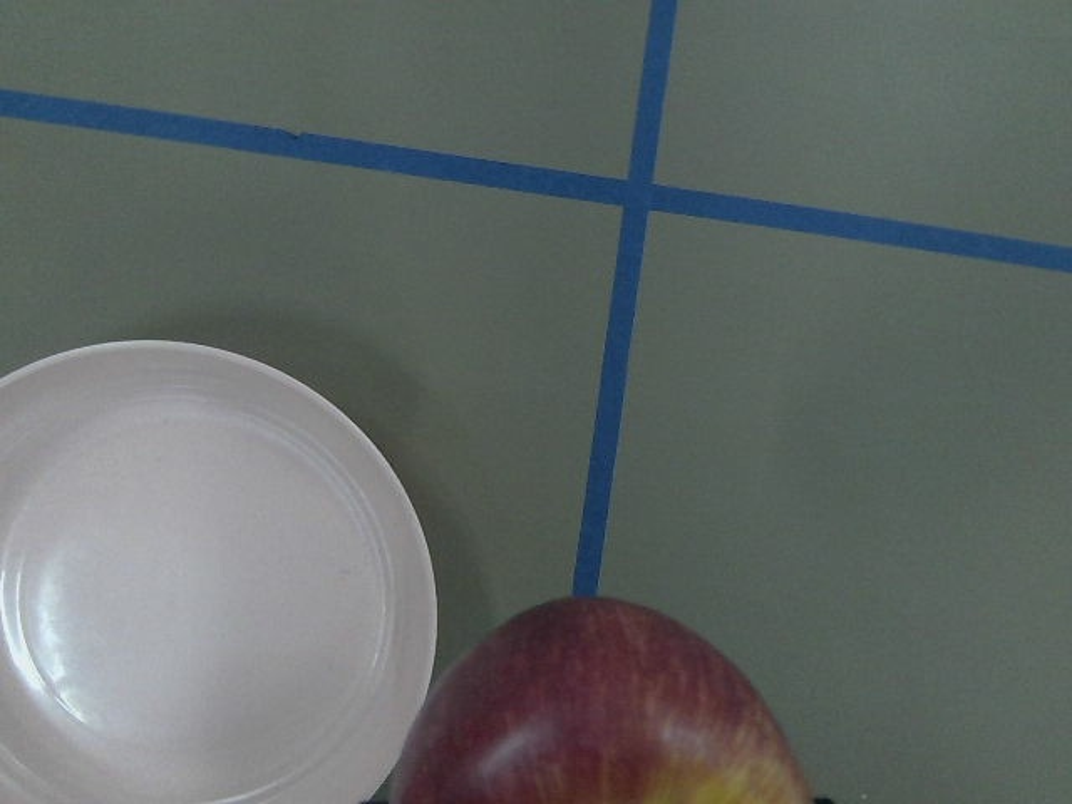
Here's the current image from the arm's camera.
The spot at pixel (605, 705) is 0.167 metres above the table.
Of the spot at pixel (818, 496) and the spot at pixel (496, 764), the spot at pixel (818, 496) is lower.
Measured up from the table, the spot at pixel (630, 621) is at 0.149 metres.
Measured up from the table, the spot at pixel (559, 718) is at 0.168 metres.
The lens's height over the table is 0.312 metres.
